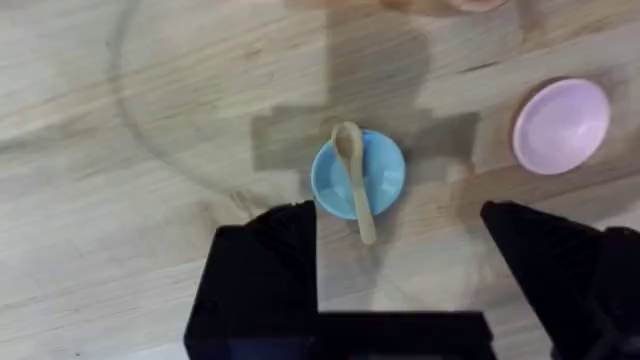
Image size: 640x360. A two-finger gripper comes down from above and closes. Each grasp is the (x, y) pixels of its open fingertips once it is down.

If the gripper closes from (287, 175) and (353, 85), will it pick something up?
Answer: No

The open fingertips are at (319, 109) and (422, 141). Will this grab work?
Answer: No

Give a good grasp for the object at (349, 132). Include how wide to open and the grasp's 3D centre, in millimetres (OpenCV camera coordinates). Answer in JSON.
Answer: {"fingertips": [[311, 199], [407, 154]], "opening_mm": 90, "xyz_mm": [35, -6, 310]}

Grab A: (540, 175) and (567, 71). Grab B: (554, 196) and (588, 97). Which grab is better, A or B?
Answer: A

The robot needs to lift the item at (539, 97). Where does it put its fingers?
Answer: [[526, 173], [582, 73]]

